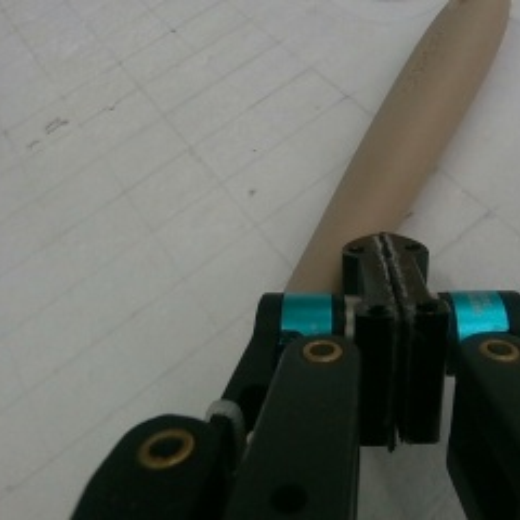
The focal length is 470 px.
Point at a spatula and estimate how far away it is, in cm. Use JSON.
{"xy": [404, 152], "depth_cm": 9.8}
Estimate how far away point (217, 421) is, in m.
0.063
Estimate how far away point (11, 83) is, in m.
0.179
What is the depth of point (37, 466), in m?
0.106
